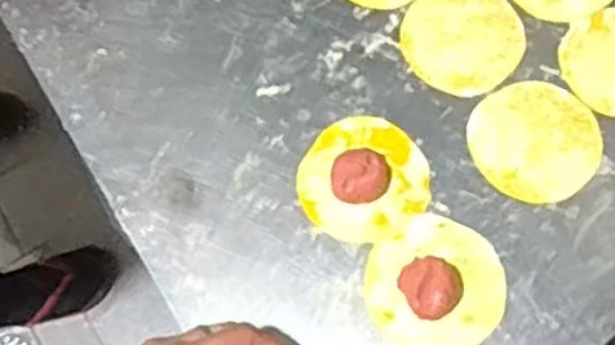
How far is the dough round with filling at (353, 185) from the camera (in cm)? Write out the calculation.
Edges: (295, 180), (431, 180)
Actual size ≈ 8.7 cm
Apparent size = 431 − 295 = 136 px
Focal length ≈ 870 px
Depth = focal length × actual size / apparent size = 870 × 8.7 / 136 = 55.7 cm
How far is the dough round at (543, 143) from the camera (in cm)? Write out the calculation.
Edges: (466, 143), (604, 143)
Actual size ≈ 9.1 cm
Apparent size = 604 − 466 = 138 px
Depth = focal length × actual size / apparent size = 870 × 9.1 / 138 = 57.4 cm
